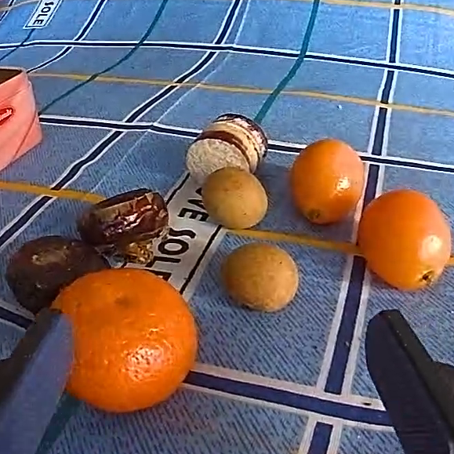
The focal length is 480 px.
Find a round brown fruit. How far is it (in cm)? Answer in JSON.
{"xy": [257, 276], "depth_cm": 16.2}
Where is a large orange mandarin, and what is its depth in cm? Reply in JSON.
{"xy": [135, 335], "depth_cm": 12.4}
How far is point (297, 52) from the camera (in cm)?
40.0
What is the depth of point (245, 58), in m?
0.399
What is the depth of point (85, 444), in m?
0.126
